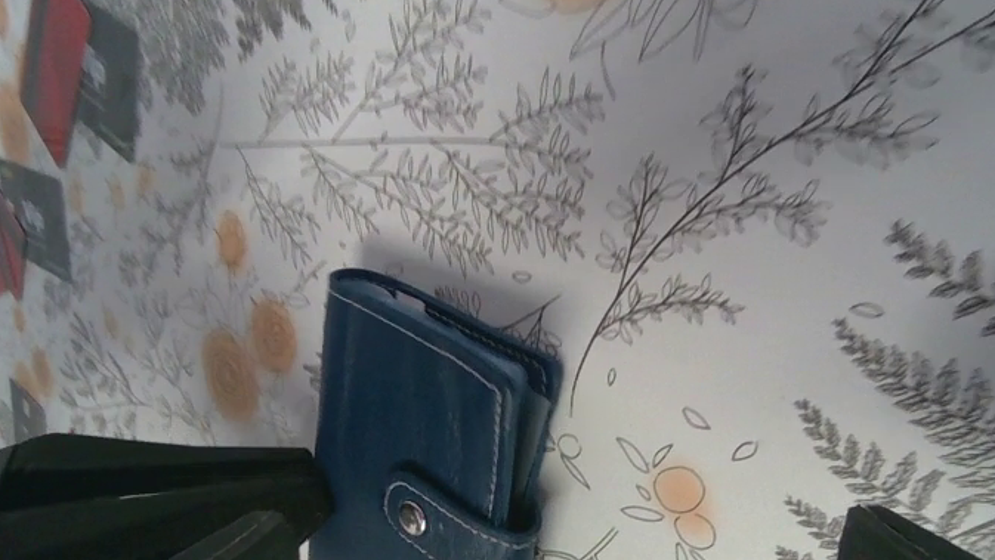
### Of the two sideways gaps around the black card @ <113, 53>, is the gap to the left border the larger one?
No

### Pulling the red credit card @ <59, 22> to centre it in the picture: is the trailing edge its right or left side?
Left

